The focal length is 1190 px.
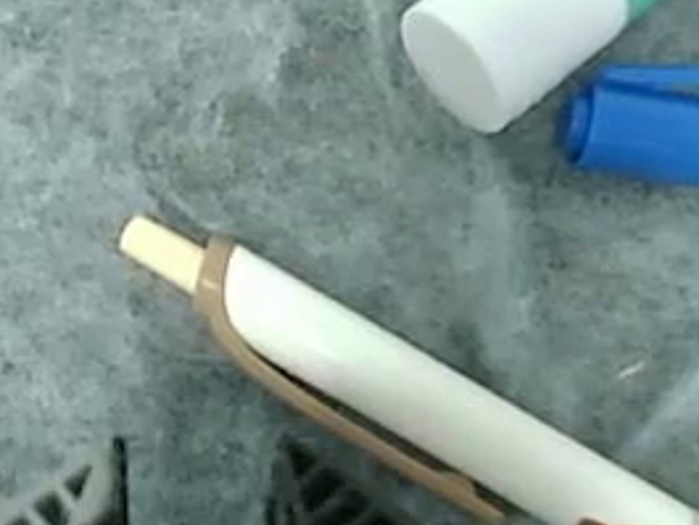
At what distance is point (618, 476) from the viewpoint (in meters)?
0.152

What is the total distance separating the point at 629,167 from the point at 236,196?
54 millimetres

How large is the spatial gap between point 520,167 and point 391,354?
3.6cm

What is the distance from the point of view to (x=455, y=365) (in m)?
0.163

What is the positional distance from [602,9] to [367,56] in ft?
0.108

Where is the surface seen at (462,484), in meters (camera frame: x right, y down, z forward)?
(0.015, 0.029, 0.154)

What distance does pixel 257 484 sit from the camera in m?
0.156

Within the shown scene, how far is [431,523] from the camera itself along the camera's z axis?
15.5 cm

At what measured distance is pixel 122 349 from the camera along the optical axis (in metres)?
0.160

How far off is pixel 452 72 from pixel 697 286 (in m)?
0.045

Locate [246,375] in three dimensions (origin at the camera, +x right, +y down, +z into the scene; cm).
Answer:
(-1.4, 1.5, 16.0)

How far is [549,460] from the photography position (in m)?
0.151

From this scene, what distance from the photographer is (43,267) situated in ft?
0.533

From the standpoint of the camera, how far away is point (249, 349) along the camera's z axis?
156 millimetres

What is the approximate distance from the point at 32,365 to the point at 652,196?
0.090 meters

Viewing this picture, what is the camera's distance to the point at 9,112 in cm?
16.9

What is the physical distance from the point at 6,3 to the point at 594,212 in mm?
90

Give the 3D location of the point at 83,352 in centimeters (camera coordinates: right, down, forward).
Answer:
(-3.6, 1.2, 16.0)
